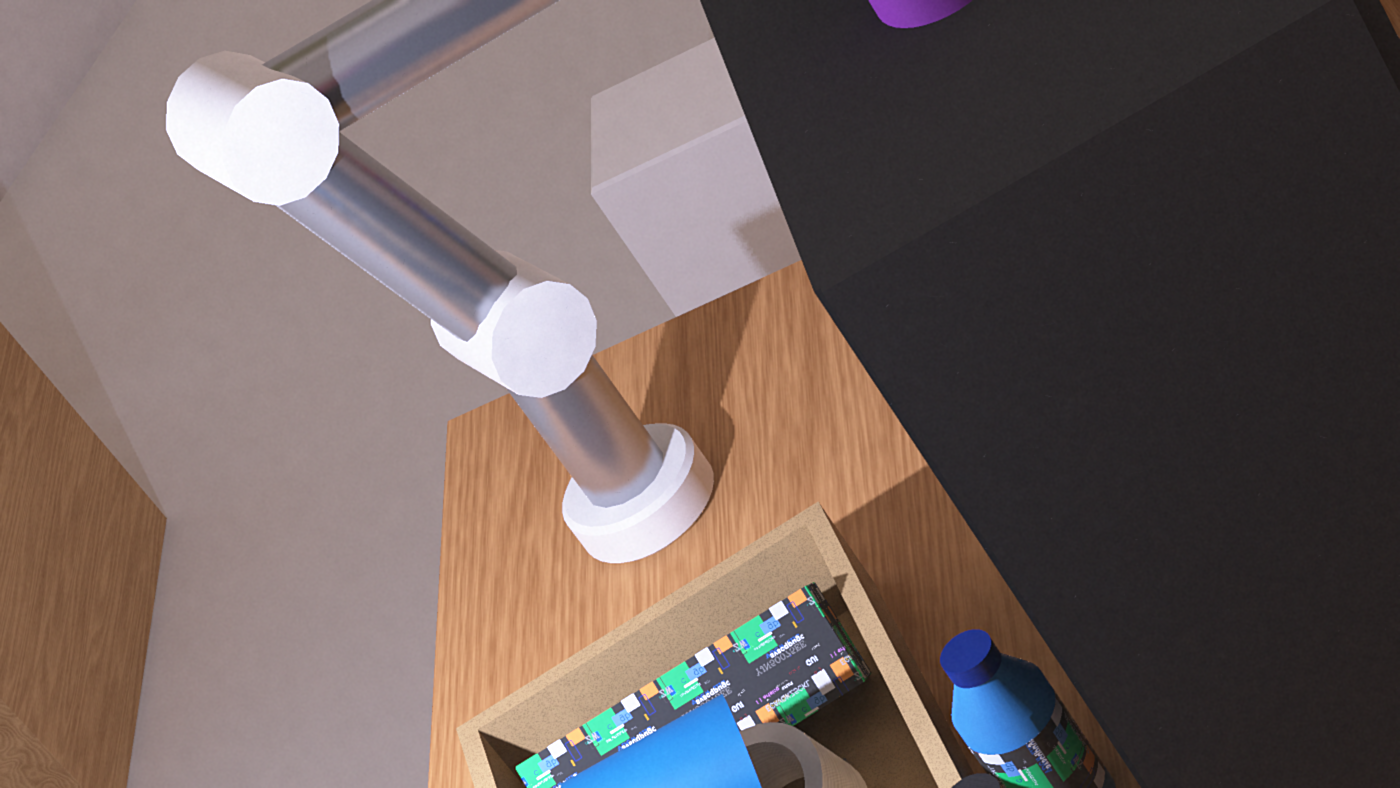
Operator: what's the real distance the surface at 509,46 to the box near 740,667
A. 4.82 m B. 1.21 m C. 2.42 m D. 9.62 m
Robot: C
Operator: So how much further back is the surface at 509,46 than the bottle near 1016,719, then?
A. 2.50 m B. 4.53 m C. 8.22 m D. 14.90 m
Robot: A
Operator: Check: the surface at 879,775 nearer than 1.5 m to camera?
A. Yes B. No
Robot: B
Operator: Could you estimate how far the surface at 823,532 is from the camera?
A. 4.34 m B. 2.08 m
Robot: B
Operator: Find the depth of the box near 740,667.
A. 3.05 m B. 1.34 m C. 2.02 m D. 4.60 m
Robot: C
Operator: how far away is the bottle near 1016,719 from the surface at 101,57
A. 22.46 m B. 3.31 m C. 6.27 m D. 11.86 m
Robot: B
